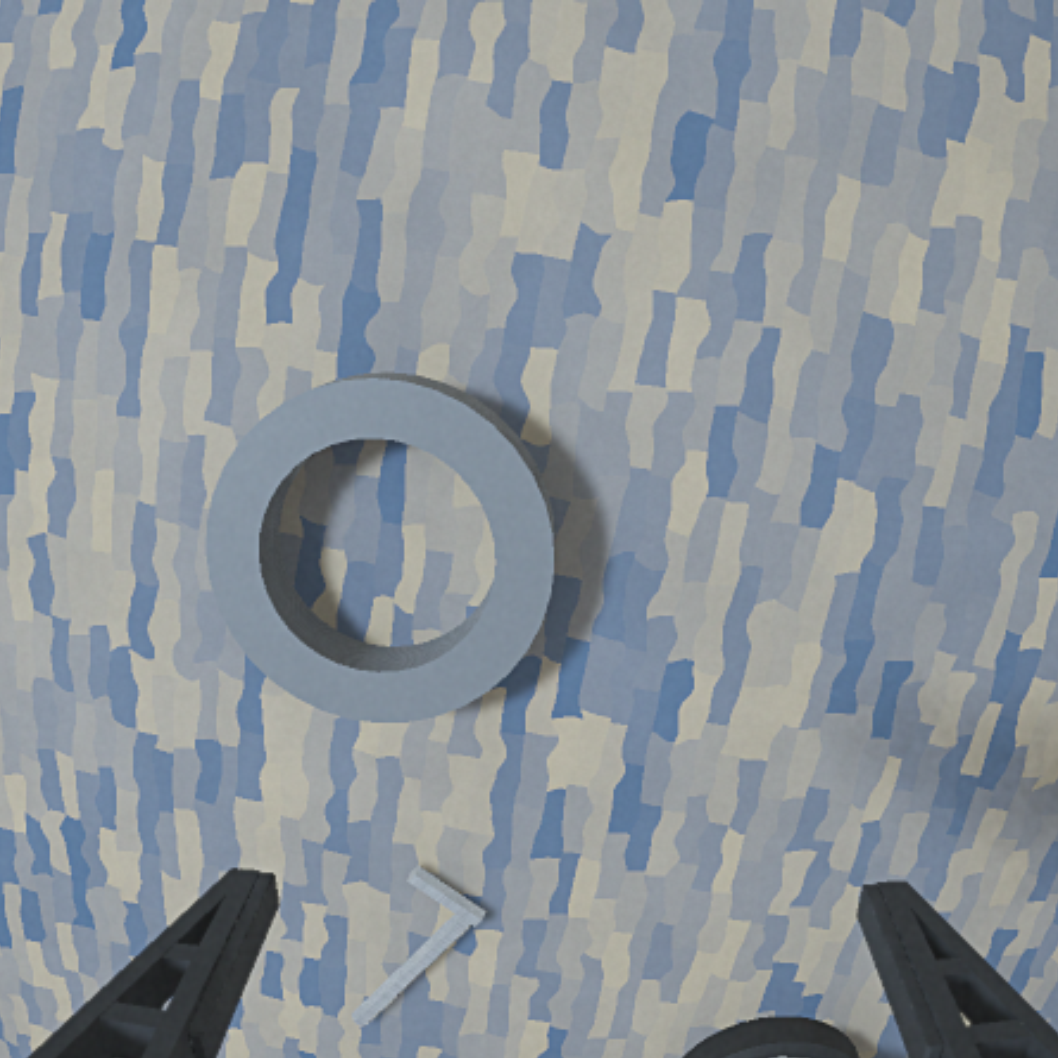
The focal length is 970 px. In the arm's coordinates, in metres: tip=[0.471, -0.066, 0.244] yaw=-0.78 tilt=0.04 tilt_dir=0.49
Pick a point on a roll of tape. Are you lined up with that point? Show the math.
Roll of tape: pixel (329, 652)
Spot straight below the gripper: (567, 562)
Offset right in the image ≈ -0.079 m
Offset up in the image ≈ -0.026 m
Image right, in the arm's axes = (cos(yaw), sin(yaw)) = (cos(-0.78), sin(-0.78)) = (0.711, -0.703)
Image up, in the arm's axes = (-sin(yaw), cos(yaw)) = (0.703, 0.711)
Move = offset right × image right + offset up × image up = -0.079 × (0.711, -0.703) + (-0.026) × (0.703, 0.711) = (-0.074, 0.037) m
Goal = tip + move = (0.471, -0.066) + (-0.074, 0.037) = (0.397, -0.029) m
Length of the move = √((-0.074)² + 0.037²) = 0.083 m
Lined up (within 0.02 m)? 0.083 ≥ 0.02, so no
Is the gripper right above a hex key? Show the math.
Hex key: pixel (429, 949)
Spot straight below the gripper: (567, 562)
Offset right in the image ≈ -0.053 m
Offset up in the image ≈ -0.157 m
Image right, in the arm's axes = (cos(yaw), sin(yaw)) = (cos(-0.78), sin(-0.78)) = (0.711, -0.703)
Image up, in the arm's axes = (-sin(yaw), cos(yaw)) = (0.703, 0.711)
Move = offset right × image right + offset up × image up = -0.053 × (0.711, -0.703) + (-0.157) × (0.703, 0.711) = (-0.148, -0.074) m
Goal = tip + move = (0.471, -0.066) + (-0.148, -0.074) = (0.323, -0.140) m
Length of the move = √((-0.148)² + (-0.074)²) = 0.165 m
Lined up (within 0.02 m)? 0.165 ≥ 0.02, so no
